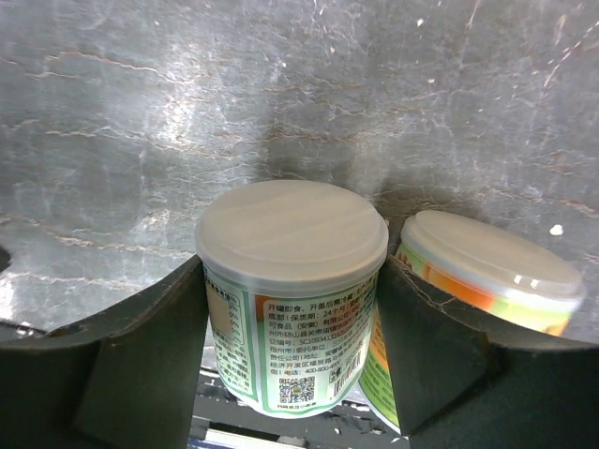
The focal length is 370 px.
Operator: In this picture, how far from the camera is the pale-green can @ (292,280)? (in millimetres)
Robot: That's 103 millimetres.
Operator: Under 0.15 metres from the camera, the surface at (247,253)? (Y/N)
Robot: Y
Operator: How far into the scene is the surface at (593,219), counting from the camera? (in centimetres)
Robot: Looks like 20.2 centimetres.
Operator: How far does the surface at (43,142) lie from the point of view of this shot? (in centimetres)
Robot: It's roughly 17.5 centimetres from the lens.
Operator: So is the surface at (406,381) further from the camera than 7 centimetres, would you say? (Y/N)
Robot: Y
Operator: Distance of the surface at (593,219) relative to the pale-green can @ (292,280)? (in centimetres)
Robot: Estimated: 19.3 centimetres.
